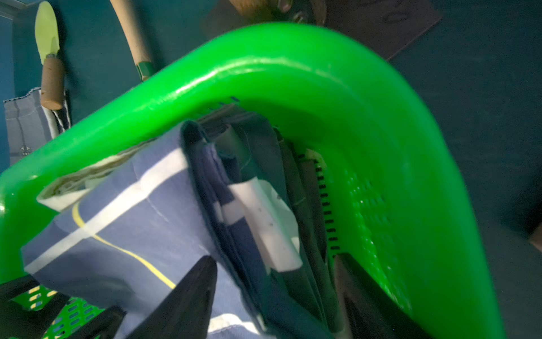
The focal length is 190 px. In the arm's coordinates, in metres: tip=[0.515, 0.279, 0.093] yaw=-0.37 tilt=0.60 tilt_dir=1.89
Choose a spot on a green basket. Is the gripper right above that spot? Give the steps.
Green basket: pixel (298, 73)
Where the gripper would land: (305, 226)
Error right in the picture ~ 0.017 m (measured parallel to the ground, though from here the point appears left of the landing spot)
Error up in the picture ~ 0.084 m
Picture right, in the arm's axes = (cos(yaw), sin(yaw)) = (cos(-0.37), sin(-0.37)) = (0.932, -0.362)
Picture up, in the arm's axes = (-sin(yaw), cos(yaw)) = (0.362, 0.932)
Move = error right * picture right + error up * picture up = 0.017 * (0.932, -0.362) + 0.084 * (0.362, 0.932) = (0.046, 0.072) m
Target = tip + move = (0.515, 0.279) + (0.046, 0.072) = (0.561, 0.351) m
Length of the move = sqrt(0.046**2 + 0.072**2) = 0.085 m
Lined up (within 0.02 m)? 0.085 >= 0.02, so no
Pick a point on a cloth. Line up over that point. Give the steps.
Cloth: pixel (115, 251)
Where the gripper would land: (305, 226)
Error right in the picture ~ -0.094 m
Error up in the picture ~ 0.000 m
Picture right, in the arm's axes = (cos(yaw), sin(yaw)) = (cos(-0.37), sin(-0.37)) = (0.932, -0.362)
Picture up, in the arm's axes = (-sin(yaw), cos(yaw)) = (0.362, 0.932)
Move = error right * picture right + error up * picture up = -0.094 * (0.932, -0.362) + 0.000 * (0.362, 0.932) = (-0.088, 0.034) m
Target = tip + move = (0.515, 0.279) + (-0.088, 0.034) = (0.427, 0.313) m
Length of the move = sqrt((-0.088)**2 + 0.034**2) = 0.094 m
Already lined up (within 0.02 m)? 0.094 >= 0.02, so no
